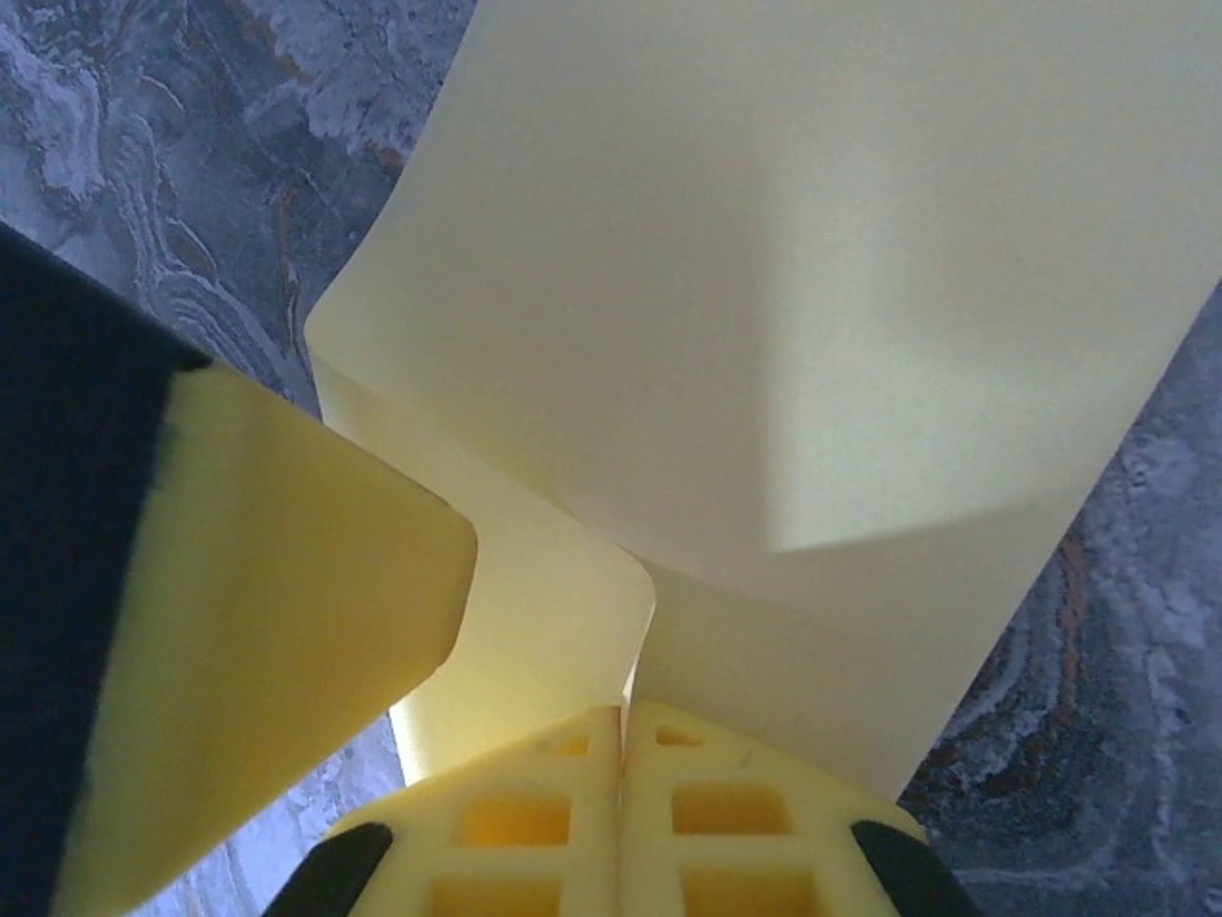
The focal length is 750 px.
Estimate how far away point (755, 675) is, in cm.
8.9
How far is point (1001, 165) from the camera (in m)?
0.080
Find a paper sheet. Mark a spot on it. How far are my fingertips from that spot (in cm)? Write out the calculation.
Where the fingertips would meet: pixel (621, 741), depth ≈ 9.3 cm
Paper sheet: pixel (808, 291), depth ≈ 8.8 cm
Ahead = object depth - fingertip depth = 8.8 - 9.3 = -0.5 cm
Right of the fingertips ≈ 2.2 cm
Down from the fingertips ≈ -5.5 cm
Distance = √(ahead² + right² + down²) = √((-0.5)² + 2.2² + (-5.5)²) = 5.9 cm
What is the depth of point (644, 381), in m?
0.096
